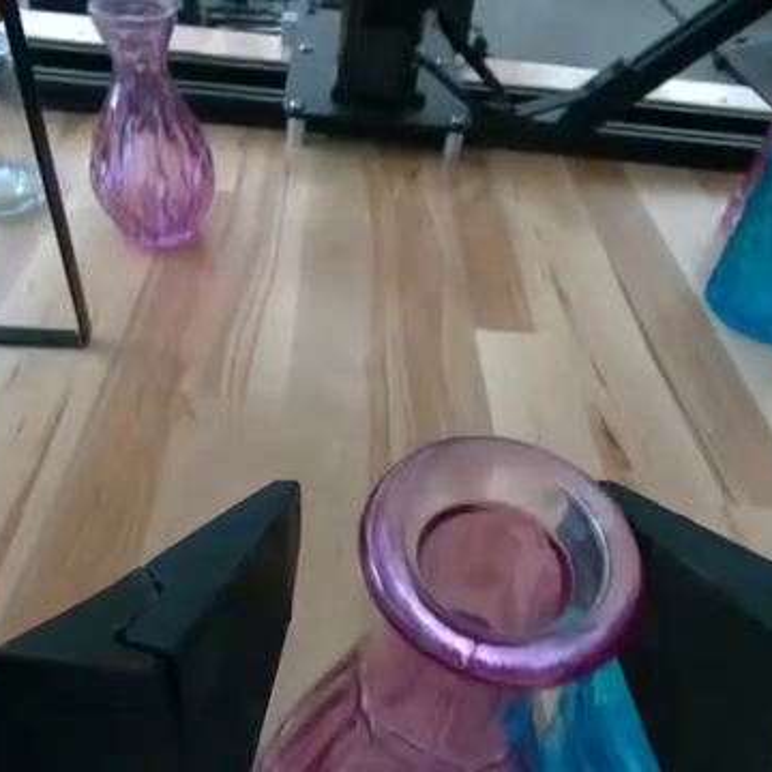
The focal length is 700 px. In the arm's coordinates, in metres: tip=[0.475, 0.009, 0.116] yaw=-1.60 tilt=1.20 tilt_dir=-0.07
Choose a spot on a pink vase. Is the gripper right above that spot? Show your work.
Pink vase: at (496, 562)
Going straight down, the gripper lands at: (452, 513)
Offset right in the picture ≈ 0.002 m
Offset up in the picture ≈ -0.016 m
Picture right, in the arm's axes = (cos(yaw), sin(yaw)) = (cos(-1.60), sin(-1.60)) = (-0.029, -1.000)
Picture up, in the arm's axes = (-sin(yaw), cos(yaw)) = (1.000, -0.029)
Move = offset right · picture right + offset up · picture up = 0.002 · (-0.029, -1.000) + (-0.016) · (1.000, -0.029) = (-0.016, -0.002) m
New position = tip + move = (0.475, 0.009) + (-0.016, -0.002) = (0.459, 0.007) m
Length of the move = √((-0.016)² + (-0.002)²) = 0.016 m
Lined up (within 0.02 m)? 0.016 < 0.02, so yes
